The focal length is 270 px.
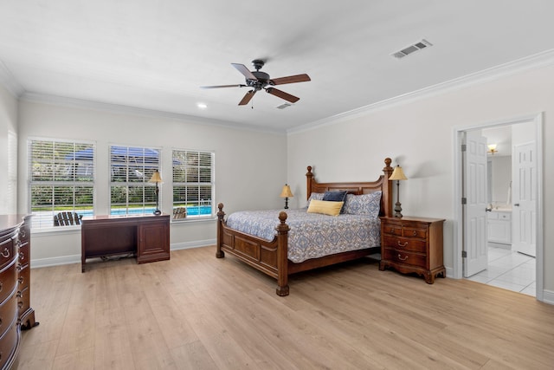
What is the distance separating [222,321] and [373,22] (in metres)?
3.09

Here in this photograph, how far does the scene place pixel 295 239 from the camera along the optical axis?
3.50 meters

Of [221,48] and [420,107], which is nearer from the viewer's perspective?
[221,48]

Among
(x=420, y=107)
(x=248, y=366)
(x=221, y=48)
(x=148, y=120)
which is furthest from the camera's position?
(x=148, y=120)

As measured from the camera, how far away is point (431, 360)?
6.57 ft

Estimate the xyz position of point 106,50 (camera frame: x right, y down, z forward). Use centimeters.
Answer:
(-182, -144, 291)

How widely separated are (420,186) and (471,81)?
158 cm

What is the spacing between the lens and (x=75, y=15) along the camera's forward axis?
2311 mm

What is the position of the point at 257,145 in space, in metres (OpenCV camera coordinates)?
(-0.47, -0.97, 6.62)

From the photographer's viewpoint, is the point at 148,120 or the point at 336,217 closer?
the point at 336,217

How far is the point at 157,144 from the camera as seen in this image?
17.6ft

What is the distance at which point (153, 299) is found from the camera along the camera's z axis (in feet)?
10.3

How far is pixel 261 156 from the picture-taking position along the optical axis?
21.9ft

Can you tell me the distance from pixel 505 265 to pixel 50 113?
7786 mm

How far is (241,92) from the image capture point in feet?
13.8

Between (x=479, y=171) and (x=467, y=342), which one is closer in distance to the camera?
(x=467, y=342)

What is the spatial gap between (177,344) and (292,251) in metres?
1.64

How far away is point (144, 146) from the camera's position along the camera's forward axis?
17.2 feet

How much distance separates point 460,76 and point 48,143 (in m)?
6.29

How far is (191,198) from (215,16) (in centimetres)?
408

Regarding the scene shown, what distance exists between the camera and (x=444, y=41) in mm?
2730

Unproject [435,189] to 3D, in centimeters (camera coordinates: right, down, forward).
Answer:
(236, 6, 404)

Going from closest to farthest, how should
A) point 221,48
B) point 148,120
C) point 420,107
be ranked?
point 221,48, point 420,107, point 148,120
